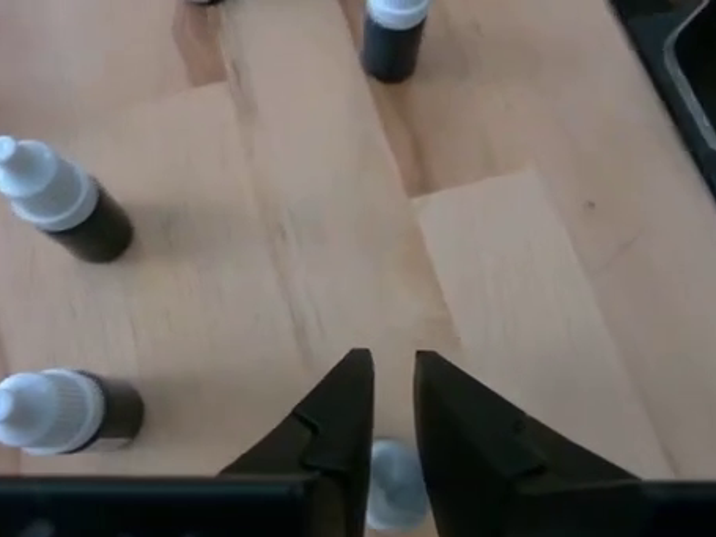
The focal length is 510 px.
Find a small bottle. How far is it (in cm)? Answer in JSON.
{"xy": [62, 202], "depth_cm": 11.7}
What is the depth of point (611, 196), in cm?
16.0
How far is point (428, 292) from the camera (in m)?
0.154
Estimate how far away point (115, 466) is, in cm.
13.6
